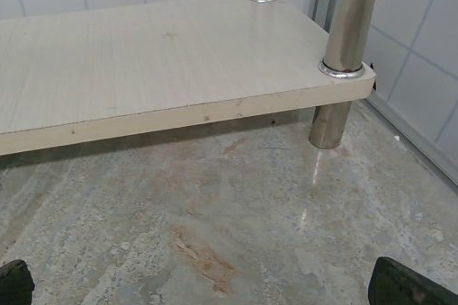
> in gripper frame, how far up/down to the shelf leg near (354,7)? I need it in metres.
Move the gripper 0.057 metres up.
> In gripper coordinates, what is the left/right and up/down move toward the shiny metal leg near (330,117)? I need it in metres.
Go 0.099 metres right and 0.021 metres down.
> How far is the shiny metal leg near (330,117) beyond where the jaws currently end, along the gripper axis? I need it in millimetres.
179 millimetres in the pointing direction.
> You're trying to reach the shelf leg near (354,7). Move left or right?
Right.
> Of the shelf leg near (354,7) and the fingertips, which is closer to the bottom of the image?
The fingertips are closer to the bottom edge than the shelf leg near (354,7).
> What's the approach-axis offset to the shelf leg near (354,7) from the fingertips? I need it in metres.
Still 0.166 metres.
